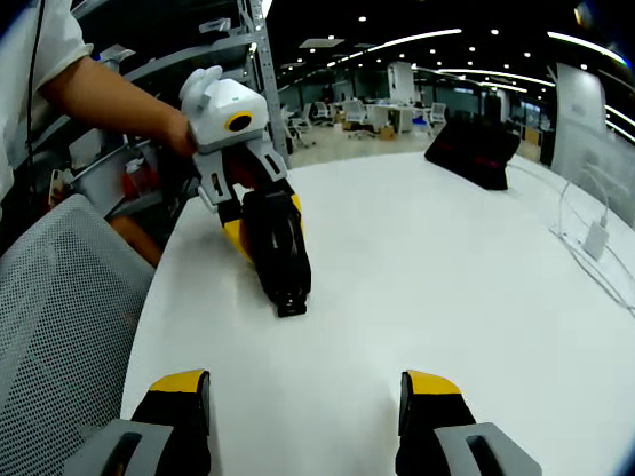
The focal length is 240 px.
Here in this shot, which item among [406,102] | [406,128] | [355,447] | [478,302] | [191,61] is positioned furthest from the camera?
[406,102]

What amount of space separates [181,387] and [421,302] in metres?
0.182

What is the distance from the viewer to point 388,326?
0.170m

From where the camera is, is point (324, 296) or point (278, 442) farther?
point (324, 296)

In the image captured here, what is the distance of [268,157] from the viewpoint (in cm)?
25.5

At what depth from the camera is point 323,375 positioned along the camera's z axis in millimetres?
142

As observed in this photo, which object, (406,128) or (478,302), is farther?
(406,128)

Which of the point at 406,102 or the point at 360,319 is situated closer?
the point at 360,319

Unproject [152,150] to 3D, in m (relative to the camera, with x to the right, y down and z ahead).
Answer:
(-0.795, -0.445, 0.930)

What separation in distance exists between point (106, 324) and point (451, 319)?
1.081 ft

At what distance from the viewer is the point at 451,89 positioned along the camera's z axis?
4.132 metres

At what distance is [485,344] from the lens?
14.0 centimetres

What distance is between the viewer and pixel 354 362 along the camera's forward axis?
0.148 meters

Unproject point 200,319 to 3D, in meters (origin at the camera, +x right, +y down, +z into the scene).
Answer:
(-0.103, 0.072, 0.188)

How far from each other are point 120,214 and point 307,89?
5.123m

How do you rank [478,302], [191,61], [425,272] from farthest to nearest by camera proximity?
1. [191,61]
2. [425,272]
3. [478,302]

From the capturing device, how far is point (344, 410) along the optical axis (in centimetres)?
12.0

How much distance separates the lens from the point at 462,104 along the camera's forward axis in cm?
410.5

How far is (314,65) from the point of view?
4481mm

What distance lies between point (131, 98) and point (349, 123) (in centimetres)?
451.8

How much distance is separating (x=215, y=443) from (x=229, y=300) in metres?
0.129

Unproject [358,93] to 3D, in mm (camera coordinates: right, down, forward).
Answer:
(984, -3365, 4851)
